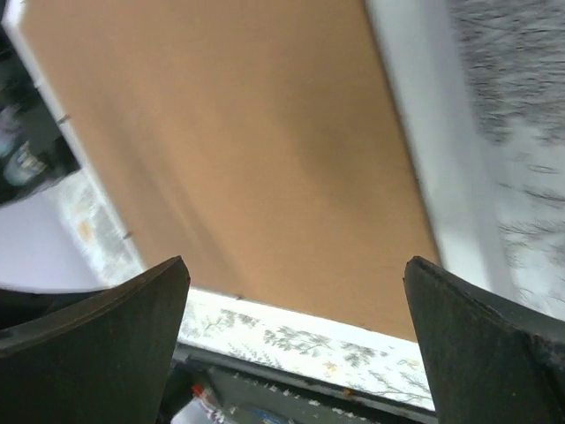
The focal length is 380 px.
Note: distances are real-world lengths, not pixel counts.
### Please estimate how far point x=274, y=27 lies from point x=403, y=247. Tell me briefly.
13.2 centimetres

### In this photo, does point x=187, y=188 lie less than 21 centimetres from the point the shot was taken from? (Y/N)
N

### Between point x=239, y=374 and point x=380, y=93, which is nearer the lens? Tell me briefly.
Looks like point x=380, y=93.

